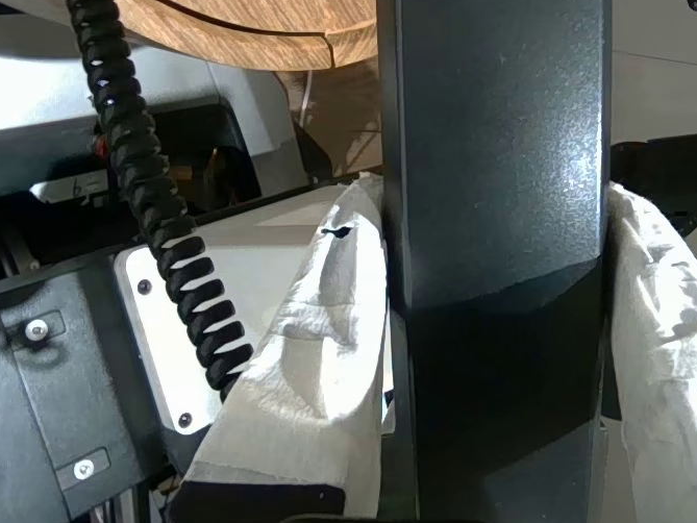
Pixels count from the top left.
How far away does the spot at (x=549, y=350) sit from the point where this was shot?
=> 13.2 centimeters
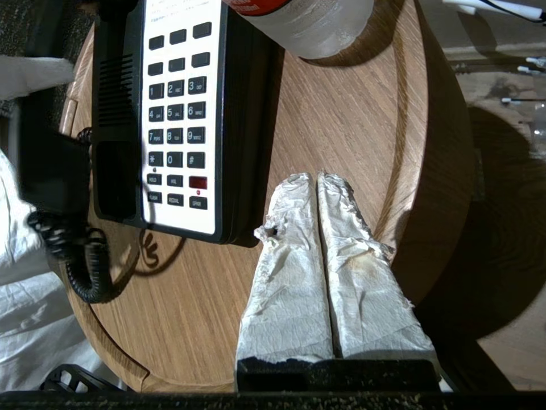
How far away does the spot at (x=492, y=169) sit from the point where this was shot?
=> 66.8 centimeters
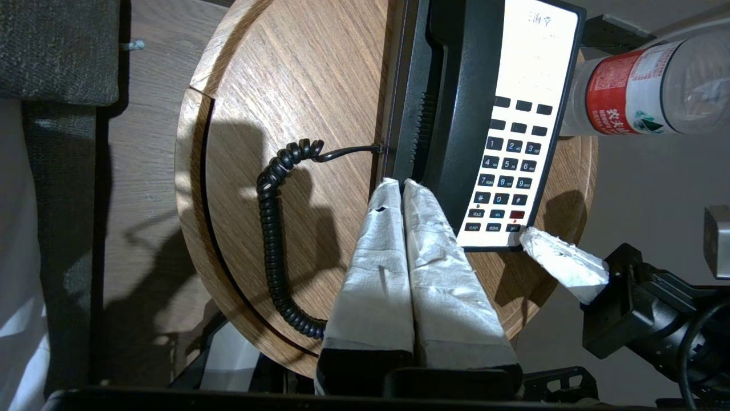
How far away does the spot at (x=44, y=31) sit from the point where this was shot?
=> 38.2 centimeters
